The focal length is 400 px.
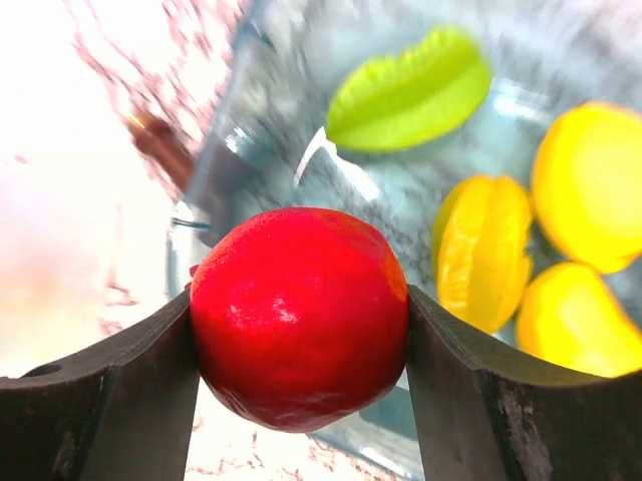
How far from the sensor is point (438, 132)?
219mm

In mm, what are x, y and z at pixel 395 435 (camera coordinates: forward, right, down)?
(270, 50, 133)

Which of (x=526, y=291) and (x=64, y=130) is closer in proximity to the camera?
(x=526, y=291)

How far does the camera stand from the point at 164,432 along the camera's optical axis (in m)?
0.099

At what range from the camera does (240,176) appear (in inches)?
9.96

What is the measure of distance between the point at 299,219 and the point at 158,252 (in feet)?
0.662

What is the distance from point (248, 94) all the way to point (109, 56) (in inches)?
4.33

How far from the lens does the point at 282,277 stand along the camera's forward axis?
10.4cm

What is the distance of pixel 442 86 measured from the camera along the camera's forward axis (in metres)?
0.215

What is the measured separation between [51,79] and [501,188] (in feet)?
1.063

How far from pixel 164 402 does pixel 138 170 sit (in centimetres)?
22.9

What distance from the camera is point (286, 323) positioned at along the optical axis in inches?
3.96

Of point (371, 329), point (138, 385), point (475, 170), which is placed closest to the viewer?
point (138, 385)

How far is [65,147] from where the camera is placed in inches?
11.52

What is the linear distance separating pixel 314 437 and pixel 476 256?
0.172 meters

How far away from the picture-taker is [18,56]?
0.294 meters

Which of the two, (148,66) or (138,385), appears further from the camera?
(148,66)

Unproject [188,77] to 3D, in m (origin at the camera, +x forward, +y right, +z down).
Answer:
(0.279, -0.097, -0.118)

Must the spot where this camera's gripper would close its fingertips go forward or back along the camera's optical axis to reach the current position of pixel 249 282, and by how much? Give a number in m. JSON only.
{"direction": "back", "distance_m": 0.044}

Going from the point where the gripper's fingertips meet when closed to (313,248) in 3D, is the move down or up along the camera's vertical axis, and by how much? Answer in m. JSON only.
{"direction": "up", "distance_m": 0.018}

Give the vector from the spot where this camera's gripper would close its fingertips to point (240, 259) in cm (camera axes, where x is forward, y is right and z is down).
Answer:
(-3.9, -1.7, -1.5)

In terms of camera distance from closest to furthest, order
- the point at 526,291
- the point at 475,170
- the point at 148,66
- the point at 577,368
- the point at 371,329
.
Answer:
the point at 371,329 → the point at 577,368 → the point at 526,291 → the point at 475,170 → the point at 148,66

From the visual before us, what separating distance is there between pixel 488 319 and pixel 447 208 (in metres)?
0.064

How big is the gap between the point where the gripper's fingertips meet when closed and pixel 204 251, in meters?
0.156

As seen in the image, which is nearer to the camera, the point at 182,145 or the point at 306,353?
the point at 306,353

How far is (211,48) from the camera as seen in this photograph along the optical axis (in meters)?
0.276

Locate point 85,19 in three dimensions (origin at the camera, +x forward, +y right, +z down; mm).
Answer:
(287, -175, -165)
